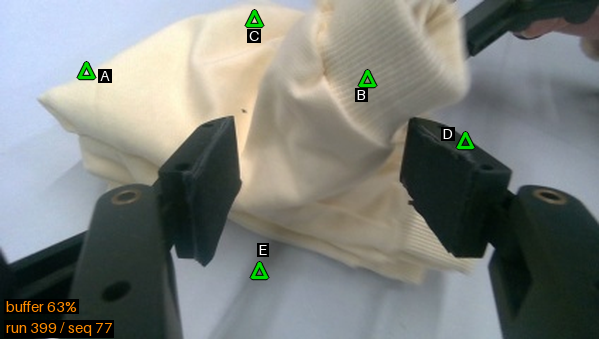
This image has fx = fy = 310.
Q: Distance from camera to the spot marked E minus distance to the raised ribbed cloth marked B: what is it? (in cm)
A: 6.1 cm
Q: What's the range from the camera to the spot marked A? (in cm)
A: 20.7 cm
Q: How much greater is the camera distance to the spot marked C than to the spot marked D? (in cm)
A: 9.0 cm
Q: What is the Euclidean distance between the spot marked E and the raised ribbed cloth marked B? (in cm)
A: 10.9 cm
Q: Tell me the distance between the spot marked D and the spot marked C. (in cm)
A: 14.2 cm
